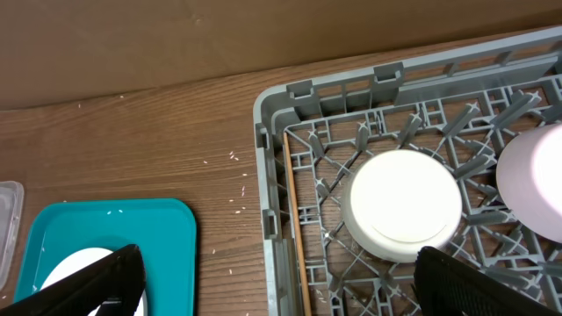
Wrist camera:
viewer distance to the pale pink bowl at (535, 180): 0.247 meters.
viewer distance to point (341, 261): 0.347 meters.
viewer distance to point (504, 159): 0.287 meters.
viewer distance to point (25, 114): 0.565 meters.
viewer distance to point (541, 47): 0.302 meters.
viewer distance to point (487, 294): 0.064 meters.
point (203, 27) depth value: 0.360 meters.
